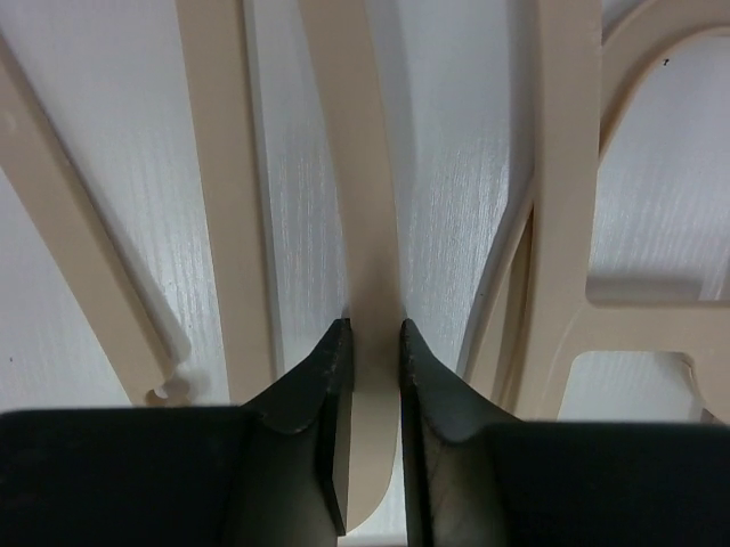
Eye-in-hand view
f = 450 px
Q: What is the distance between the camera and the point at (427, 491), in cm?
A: 5.4 centimetres
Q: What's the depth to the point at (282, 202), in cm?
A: 13.2 centimetres
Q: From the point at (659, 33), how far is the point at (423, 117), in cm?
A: 6.5 centimetres
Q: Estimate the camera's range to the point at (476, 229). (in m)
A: 0.136 metres
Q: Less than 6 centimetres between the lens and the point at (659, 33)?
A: no
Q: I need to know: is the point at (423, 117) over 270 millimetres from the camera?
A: no
